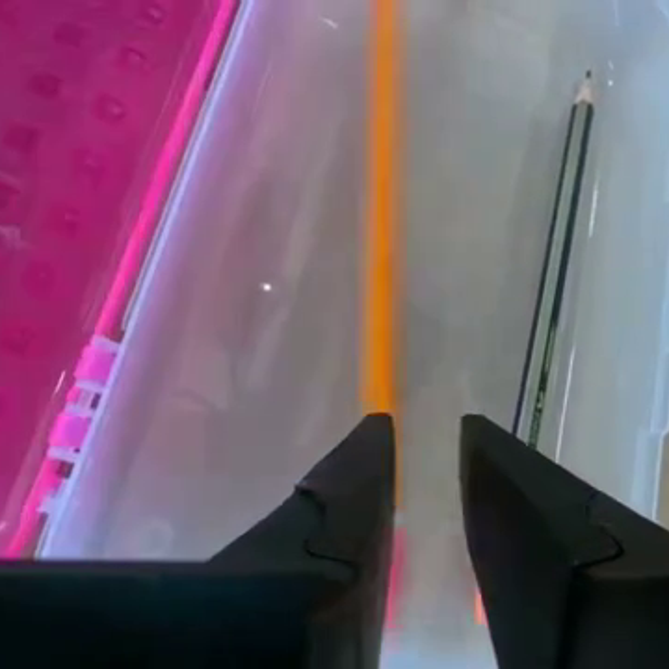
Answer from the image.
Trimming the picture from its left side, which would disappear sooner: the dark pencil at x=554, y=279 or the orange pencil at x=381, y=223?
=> The orange pencil
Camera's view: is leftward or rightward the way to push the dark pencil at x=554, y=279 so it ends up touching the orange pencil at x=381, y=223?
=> Leftward
